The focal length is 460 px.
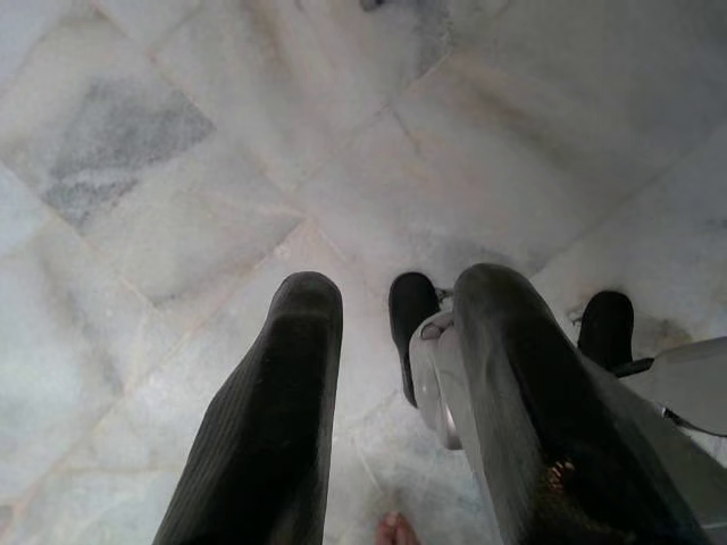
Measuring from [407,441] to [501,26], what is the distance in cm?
59.0

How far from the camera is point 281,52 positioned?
0.625 meters

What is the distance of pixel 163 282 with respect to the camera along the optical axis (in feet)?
2.098

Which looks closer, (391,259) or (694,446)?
(694,446)

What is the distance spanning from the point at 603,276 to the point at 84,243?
2.381 feet

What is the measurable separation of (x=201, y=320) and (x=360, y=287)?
0.745ft

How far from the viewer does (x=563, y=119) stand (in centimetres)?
63.4

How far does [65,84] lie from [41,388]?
424 millimetres

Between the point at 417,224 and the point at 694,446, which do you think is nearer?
the point at 694,446

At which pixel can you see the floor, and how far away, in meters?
(170, 170), 0.631 meters

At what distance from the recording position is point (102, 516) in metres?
0.655

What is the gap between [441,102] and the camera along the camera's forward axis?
0.631 metres

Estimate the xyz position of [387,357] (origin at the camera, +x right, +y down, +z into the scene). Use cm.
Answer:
(2.9, 12.3, 64.6)

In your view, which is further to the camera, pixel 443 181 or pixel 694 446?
pixel 443 181

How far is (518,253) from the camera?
2.105ft

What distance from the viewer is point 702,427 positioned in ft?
1.313

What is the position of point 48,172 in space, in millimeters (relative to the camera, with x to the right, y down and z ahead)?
(-438, -134, 630)

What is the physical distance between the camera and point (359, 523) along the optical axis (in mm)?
655
